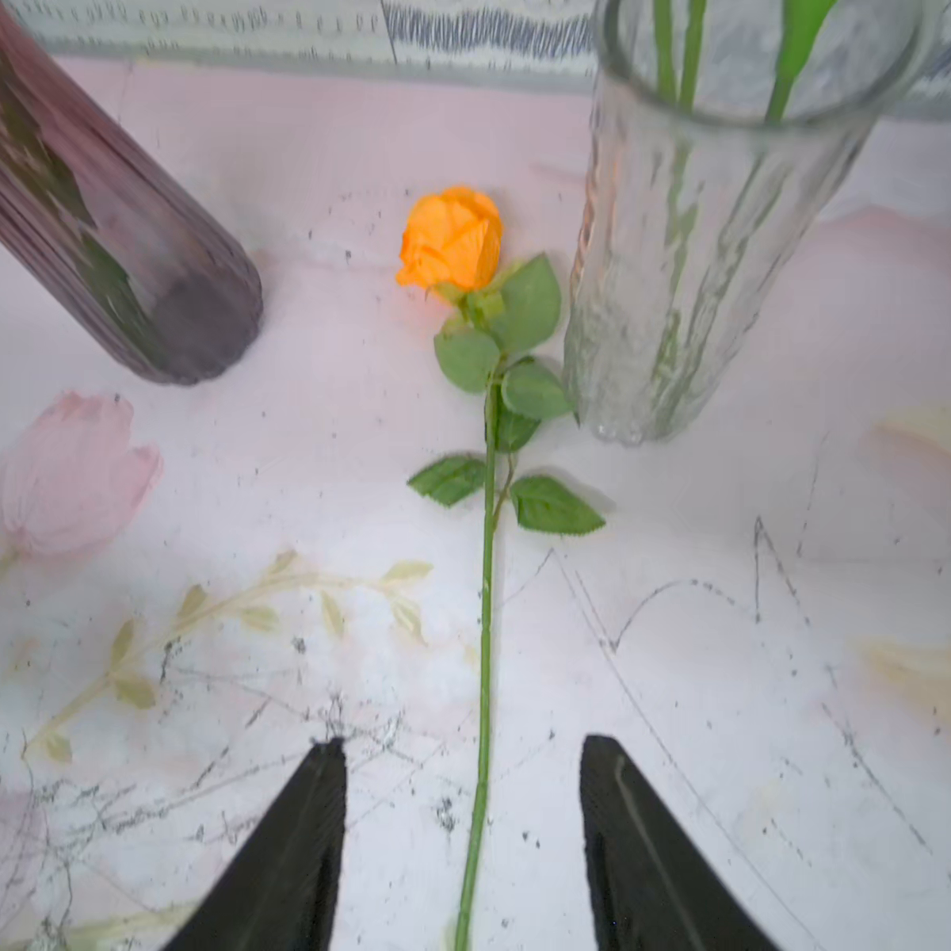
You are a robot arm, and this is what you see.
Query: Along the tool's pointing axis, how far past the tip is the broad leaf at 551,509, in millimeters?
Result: 177 mm
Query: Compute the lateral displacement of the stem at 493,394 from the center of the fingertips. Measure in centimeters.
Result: 1.9 cm to the right
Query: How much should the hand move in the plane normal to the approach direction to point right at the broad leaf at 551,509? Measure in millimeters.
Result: 48 mm to the right, 56 mm down
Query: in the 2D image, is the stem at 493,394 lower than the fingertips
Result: no
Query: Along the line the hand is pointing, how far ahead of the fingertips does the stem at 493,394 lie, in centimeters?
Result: 23.3 cm
